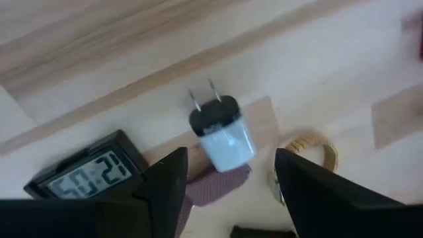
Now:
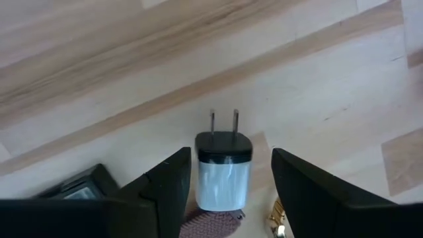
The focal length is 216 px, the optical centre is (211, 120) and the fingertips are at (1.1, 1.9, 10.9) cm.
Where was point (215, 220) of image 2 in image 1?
[223, 175]
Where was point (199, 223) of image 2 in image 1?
[209, 179]
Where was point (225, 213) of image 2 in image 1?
[233, 169]
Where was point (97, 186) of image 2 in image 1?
[121, 148]
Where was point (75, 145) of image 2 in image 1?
[94, 112]
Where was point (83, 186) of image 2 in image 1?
[108, 149]
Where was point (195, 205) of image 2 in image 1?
[207, 164]
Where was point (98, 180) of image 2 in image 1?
[121, 143]
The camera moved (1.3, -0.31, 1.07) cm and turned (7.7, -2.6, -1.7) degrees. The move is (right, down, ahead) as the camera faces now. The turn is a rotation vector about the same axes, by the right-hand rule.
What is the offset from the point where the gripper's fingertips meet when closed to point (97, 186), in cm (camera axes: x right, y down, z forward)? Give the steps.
In image 1: (121, 148)
Lens distortion: small
Corrected for the turn = (121, 148) rotated by (-7.7, 2.6, 1.7) degrees = (129, 175)
Parallax in x = 129 − 97 = 32 px
Pixels from centre = 129 − 211 = -82 px
Depth = (focal length × move right − pixels from centre × move ahead) ÷ parallax = (216 × 1.3 − (-82) × 1.07) ÷ 32 = (280.8 − (-87.74)) ÷ 32 = 368.54 ÷ 32 = 11.5 cm
Right of the camera ≈ -6.2 cm
Down from the camera ≈ 3.6 cm
Offset = (right, down, depth) − fingertips = (-6.2, 3.6, 11.5) − (1.1, 1.9, 10.9) = (-7.3, 1.7, 0.6) cm
Between the fingers? no
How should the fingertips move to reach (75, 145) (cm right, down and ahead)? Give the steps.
In image 1: (94, 112)
Lens distortion: small
Corrected for the turn = (94, 112) rotated by (-7.7, 2.6, 1.7) degrees = (106, 138)
Parallax in x = 106 − 75 = 31 px
Pixels from centre = 106 − 211 = -105 px
Depth = (focal length × move right − pixels from centre × move ahead) ÷ parallax = (216 × 1.3 − (-105) × 1.07) ÷ 31 = (280.8 − (-112.35)) ÷ 31 = 393.15 ÷ 31 = 12.7 cm
Right of the camera = (x − centre x) × depth ÷ focal length = (75 − 211) × 12.7 ÷ 216 = -8.0 cm
Down from the camera = (y − centre y) × depth ÷ focal length = (145 − 120) × 12.7 ÷ 216 = 1.5 cm
Offset = (right, down, depth) − fingertips = (-8.0, 1.5, 12.7) − (1.1, 1.9, 10.9) = (-9.1, -0.4, 1.8) cm
Between the fingers? no
